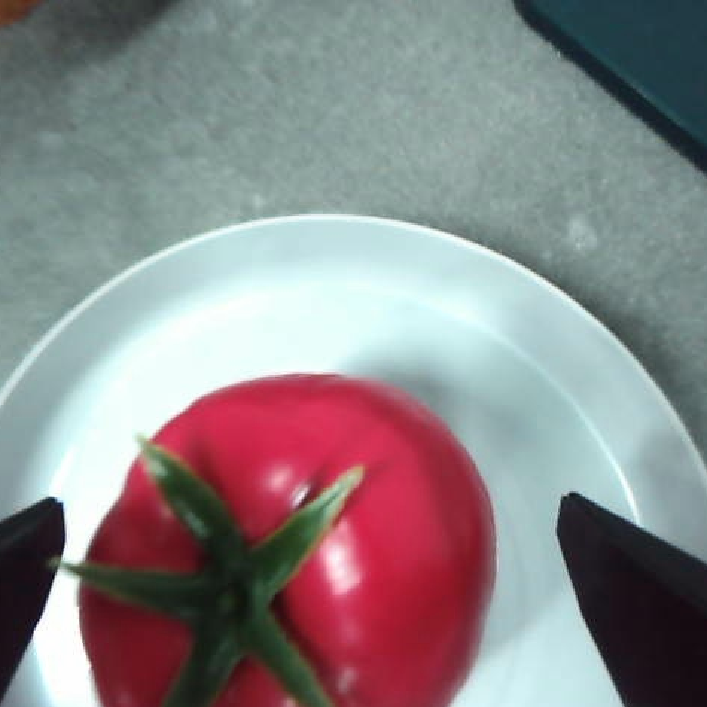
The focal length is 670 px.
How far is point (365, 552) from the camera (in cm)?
10.5
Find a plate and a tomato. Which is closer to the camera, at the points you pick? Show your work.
Plate: at (410, 305), depth: about 17.5 cm
Tomato: at (380, 603), depth: about 10.4 cm
Comparison: 10.4 < 17.5
Closer: tomato
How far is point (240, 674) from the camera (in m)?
0.106
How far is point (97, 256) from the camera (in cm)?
19.9
